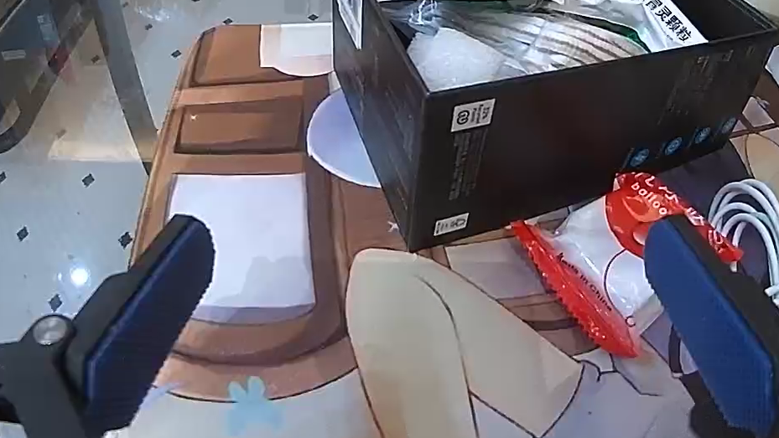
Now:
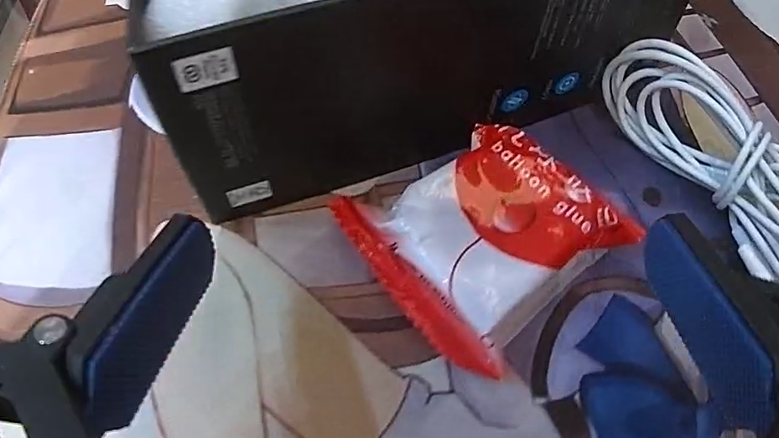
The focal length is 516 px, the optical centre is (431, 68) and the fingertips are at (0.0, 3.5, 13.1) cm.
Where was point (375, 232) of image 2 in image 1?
[557, 249]
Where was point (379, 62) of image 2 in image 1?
[572, 119]
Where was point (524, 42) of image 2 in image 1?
[657, 111]
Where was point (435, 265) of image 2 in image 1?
[596, 276]
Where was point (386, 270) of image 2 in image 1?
[569, 276]
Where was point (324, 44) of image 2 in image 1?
[546, 103]
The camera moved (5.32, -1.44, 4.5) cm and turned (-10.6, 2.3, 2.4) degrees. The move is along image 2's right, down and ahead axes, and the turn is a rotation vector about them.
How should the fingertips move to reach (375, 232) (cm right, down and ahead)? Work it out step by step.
Match in image 1: (557, 249)
Lens distortion: too large to triangulate
Depth ≈ 12.9 cm
Right of the camera ≈ -1.5 cm
Down from the camera ≈ 4.3 cm
Offset = (right, down, depth) - fingertips = (-1.5, 4.3, 12.9) - (0.0, 3.5, 13.1) = (-1.5, 0.8, -0.2) cm
Between the fingers? yes
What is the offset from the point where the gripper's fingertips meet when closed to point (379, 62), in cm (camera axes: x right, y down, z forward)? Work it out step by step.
Match in image 1: (572, 119)
Lens distortion: small
Without the rotation = (572, 119) rotated by (10.6, -2.3, -2.4) degrees = (550, 18)
Shift in x = 550 - 379 = 171 px
Pixels from centre = 550 - 431 = 119 px
Depth = (focal length × move right - pixels from centre × move ahead) / shift = (516 × 5.32 - 119 × 4.5) / 171 = (2745.12 - 535.5) / 171 = 2209.62 / 171 = 12.9 cm
Right of the camera = (x - centre x) × depth / focal length = (379 - 431) × 12.9 / 516 = -1.3 cm
Down from the camera = (y - centre y) × depth / focal length = (62 - 68) × 12.9 / 516 = -0.2 cm
Offset = (right, down, depth) - fingertips = (-1.3, -0.2, 12.9) - (0.0, 3.5, 13.1) = (-1.3, -3.7, -0.2) cm
Between the fingers? no
